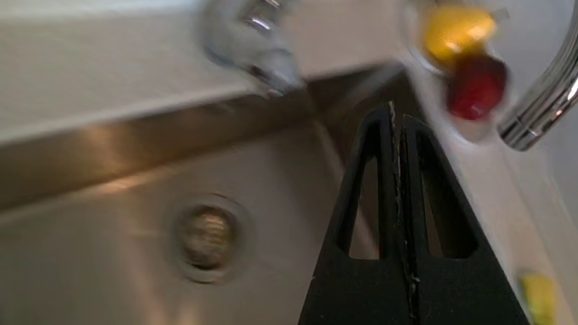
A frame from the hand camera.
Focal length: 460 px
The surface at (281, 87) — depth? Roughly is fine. 39 centimeters
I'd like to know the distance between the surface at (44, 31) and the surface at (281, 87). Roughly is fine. 19 centimeters
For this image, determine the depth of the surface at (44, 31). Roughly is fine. 38 centimeters
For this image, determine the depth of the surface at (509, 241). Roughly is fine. 58 centimeters
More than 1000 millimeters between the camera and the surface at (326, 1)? No
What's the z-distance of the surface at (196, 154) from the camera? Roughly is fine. 63 centimeters
